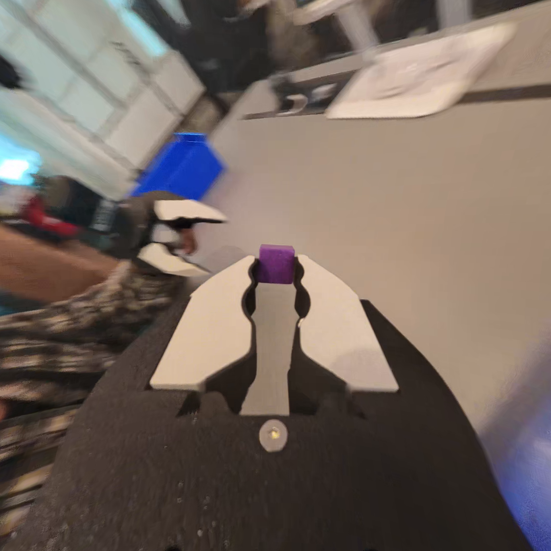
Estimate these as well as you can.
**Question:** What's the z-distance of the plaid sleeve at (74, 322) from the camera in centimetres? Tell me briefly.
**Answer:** The camera sees the plaid sleeve at (74, 322) at a depth of 42.0 cm.

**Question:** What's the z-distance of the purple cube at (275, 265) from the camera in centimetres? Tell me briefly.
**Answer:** The camera sees the purple cube at (275, 265) at a depth of 13.8 cm.

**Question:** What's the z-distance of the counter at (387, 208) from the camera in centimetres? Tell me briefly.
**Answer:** The camera sees the counter at (387, 208) at a depth of 31.7 cm.

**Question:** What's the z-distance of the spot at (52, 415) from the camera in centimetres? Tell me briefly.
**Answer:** The camera sees the spot at (52, 415) at a depth of 31.2 cm.

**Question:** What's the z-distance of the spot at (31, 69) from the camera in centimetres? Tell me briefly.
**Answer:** The camera sees the spot at (31, 69) at a depth of 331.2 cm.

